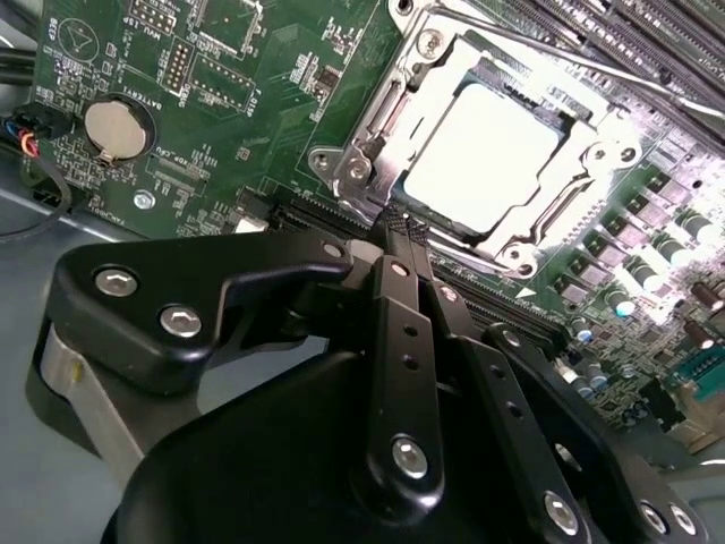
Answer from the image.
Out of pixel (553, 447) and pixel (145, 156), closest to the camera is pixel (553, 447).
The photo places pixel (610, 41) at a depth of 13.8 cm.
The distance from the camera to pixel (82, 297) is 6.7 cm.
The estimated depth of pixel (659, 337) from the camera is 20.5 cm.
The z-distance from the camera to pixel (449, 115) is 14.5 cm.
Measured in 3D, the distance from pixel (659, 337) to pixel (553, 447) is 14.6 cm.
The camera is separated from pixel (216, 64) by 14.4 cm.
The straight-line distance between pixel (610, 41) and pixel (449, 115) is 5.3 cm.
